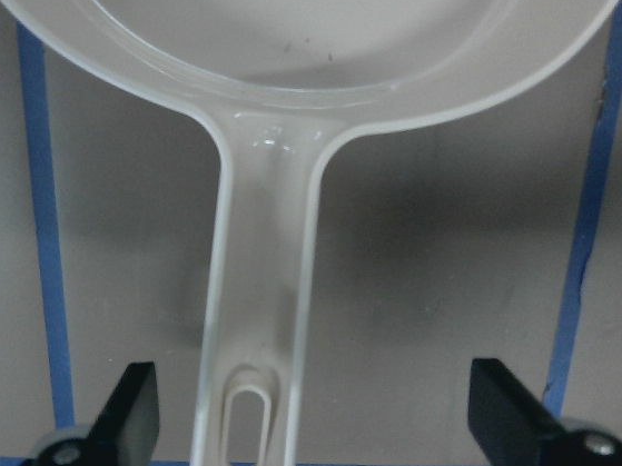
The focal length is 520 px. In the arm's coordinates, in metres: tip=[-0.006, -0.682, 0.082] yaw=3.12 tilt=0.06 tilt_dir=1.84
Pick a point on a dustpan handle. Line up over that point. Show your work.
Dustpan handle: at (249, 343)
Going straight down, the gripper lands at: (310, 349)
Gap right in the image ≈ -0.020 m
Gap up in the image ≈ 0.005 m
Image right, in the arm's axes = (cos(yaw), sin(yaw)) = (cos(3.12), sin(3.12)) = (-1.000, 0.022)
Image up, in the arm's axes = (-sin(yaw), cos(yaw)) = (-0.022, -1.000)
Move = gap right * image right + gap up * image up = -0.020 * (-1.000, 0.022) + 0.005 * (-0.022, -1.000) = (0.020, -0.005) m
New position = tip + move = (-0.006, -0.682) + (0.020, -0.005) = (0.014, -0.687) m
Length of the move = sqrt(0.020^2 + (-0.005)^2) = 0.021 m
Lined up before the move (within 0.02 m)? 0.021 >= 0.02, so no
